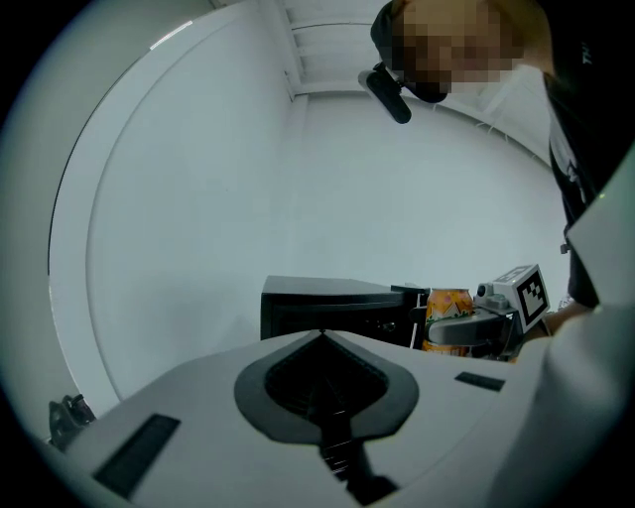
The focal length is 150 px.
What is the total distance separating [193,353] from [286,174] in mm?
1210

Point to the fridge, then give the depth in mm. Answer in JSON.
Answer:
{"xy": [327, 303], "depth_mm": 278}

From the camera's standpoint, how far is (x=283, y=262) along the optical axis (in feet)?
3.405

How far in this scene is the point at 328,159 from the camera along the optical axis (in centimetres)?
105.1

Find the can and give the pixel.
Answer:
[448,316]

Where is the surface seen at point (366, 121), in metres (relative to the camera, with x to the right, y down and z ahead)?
(0.408, -1.150, 1.020)

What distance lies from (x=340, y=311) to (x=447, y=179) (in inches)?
53.94

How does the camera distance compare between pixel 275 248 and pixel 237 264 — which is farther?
pixel 275 248

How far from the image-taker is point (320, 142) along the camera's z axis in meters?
1.066

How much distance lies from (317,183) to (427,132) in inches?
44.38

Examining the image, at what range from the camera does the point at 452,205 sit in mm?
902

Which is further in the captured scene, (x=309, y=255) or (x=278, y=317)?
(x=309, y=255)

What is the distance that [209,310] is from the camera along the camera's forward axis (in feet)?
1.738

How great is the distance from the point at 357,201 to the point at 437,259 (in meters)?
0.708

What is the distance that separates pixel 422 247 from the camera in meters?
0.933

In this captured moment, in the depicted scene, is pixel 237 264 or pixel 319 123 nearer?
pixel 237 264

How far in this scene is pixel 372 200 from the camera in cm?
99.5

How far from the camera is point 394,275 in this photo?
3.132 ft

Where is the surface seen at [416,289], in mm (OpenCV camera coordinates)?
(245, 90, 337)
